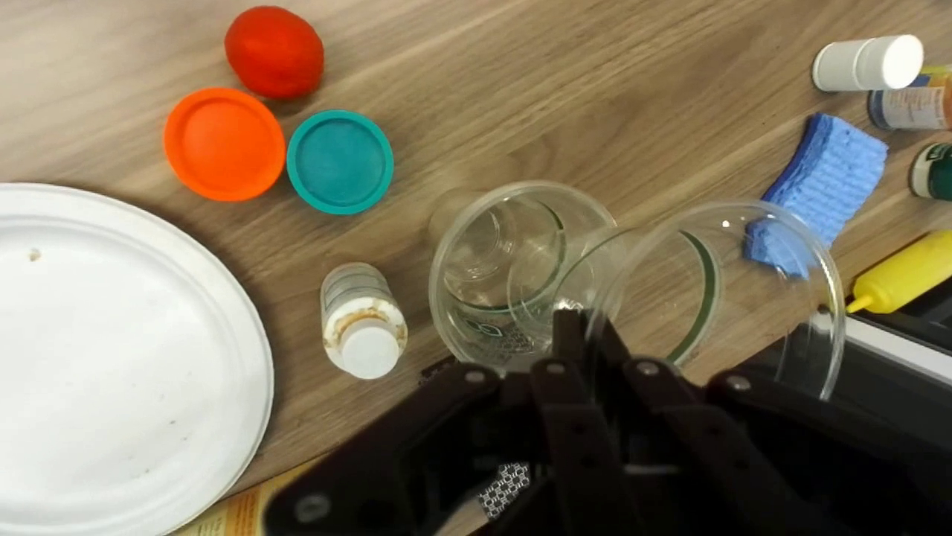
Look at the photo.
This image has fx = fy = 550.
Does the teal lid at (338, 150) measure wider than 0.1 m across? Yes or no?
No
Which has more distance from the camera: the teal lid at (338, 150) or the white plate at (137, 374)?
The white plate is the farther one.
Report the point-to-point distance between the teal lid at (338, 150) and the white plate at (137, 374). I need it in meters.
Best guess: 0.183 m.
